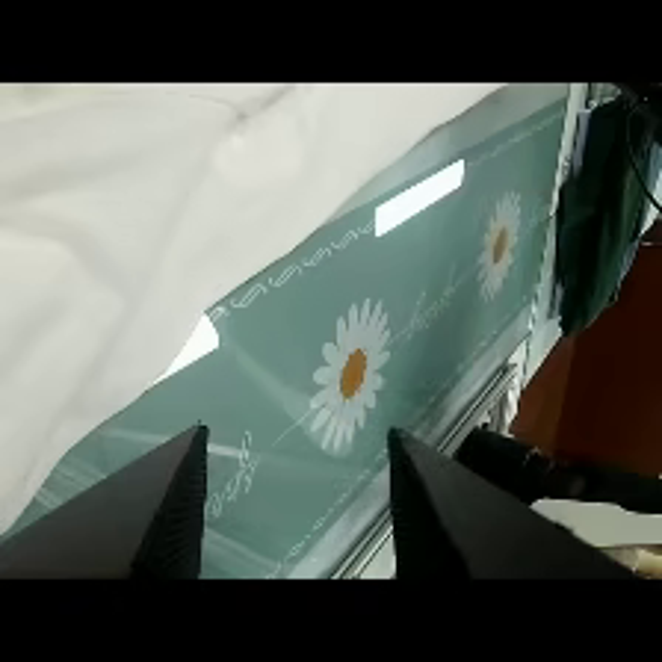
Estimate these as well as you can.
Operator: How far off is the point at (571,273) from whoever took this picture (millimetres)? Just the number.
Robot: 1031
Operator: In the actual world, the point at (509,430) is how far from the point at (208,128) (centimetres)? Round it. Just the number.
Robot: 81
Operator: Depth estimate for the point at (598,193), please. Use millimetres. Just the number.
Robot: 945
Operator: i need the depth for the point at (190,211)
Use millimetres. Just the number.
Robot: 336
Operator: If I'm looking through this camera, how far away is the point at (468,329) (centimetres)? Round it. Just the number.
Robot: 75
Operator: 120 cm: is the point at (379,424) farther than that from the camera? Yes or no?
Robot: No.
